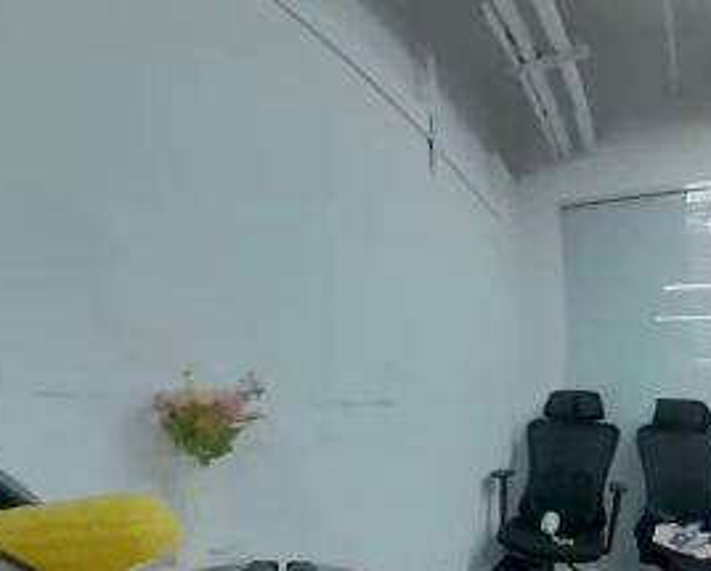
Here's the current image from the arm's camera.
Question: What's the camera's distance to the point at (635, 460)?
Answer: approx. 184.3 cm

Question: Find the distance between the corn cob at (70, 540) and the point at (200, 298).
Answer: approx. 63.8 cm

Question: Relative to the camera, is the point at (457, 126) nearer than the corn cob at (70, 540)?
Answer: no

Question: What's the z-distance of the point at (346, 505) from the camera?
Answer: approx. 98.4 cm

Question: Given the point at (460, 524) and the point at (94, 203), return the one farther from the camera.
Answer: the point at (460, 524)

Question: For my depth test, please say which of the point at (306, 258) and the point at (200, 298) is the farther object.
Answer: the point at (306, 258)

